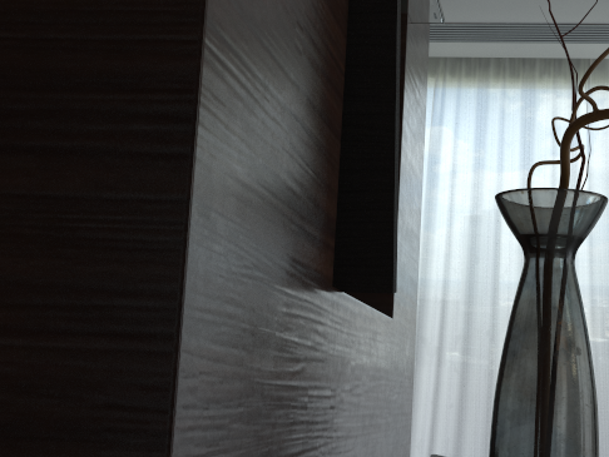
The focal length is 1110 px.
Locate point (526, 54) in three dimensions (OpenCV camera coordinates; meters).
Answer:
(1.07, -0.84, 5.24)

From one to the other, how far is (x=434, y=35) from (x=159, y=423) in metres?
4.80

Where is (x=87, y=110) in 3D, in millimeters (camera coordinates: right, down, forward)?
(-79, -43, 414)

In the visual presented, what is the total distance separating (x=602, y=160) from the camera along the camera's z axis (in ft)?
17.2

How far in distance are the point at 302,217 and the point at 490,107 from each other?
496cm

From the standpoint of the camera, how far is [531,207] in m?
4.39

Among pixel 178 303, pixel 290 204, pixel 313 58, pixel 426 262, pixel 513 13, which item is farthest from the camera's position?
pixel 426 262

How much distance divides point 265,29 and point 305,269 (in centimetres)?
15

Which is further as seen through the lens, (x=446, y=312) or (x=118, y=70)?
(x=446, y=312)

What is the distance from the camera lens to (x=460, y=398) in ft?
17.0

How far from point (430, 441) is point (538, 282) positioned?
93 cm

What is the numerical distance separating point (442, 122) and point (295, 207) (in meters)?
4.92

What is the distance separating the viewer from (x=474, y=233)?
5.28 meters

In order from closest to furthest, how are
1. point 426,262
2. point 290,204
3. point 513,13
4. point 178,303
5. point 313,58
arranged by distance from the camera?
point 178,303
point 290,204
point 313,58
point 513,13
point 426,262

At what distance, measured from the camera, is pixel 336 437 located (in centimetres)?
69

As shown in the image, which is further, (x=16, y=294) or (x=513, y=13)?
(x=513, y=13)

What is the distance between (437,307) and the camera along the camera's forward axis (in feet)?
17.5

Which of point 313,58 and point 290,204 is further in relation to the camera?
point 313,58

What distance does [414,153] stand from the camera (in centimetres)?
104

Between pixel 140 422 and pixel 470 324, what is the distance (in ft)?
16.2

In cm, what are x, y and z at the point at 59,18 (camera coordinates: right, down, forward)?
(-9, -8, 42)

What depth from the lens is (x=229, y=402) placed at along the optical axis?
0.46 metres

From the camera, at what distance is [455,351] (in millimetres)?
5293
